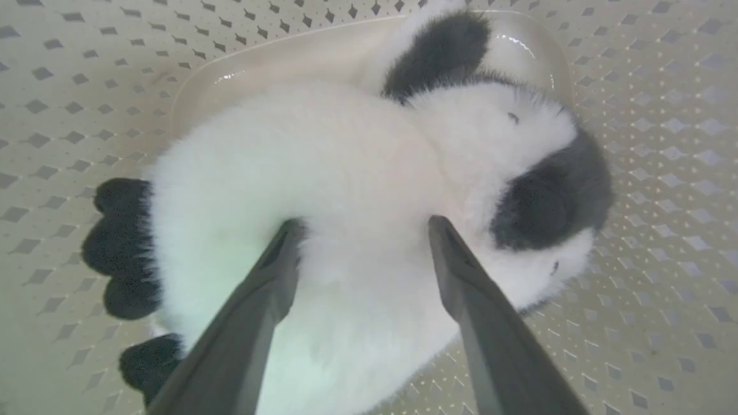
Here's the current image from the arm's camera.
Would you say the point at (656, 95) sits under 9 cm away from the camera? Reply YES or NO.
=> NO
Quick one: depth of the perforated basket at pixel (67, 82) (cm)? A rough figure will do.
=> roughly 13 cm
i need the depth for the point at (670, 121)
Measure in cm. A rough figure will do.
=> roughly 13 cm
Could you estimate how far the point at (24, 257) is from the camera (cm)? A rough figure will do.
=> roughly 12 cm
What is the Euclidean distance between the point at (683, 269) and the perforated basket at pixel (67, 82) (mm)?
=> roughly 278 mm
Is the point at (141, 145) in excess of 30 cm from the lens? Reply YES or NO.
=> NO
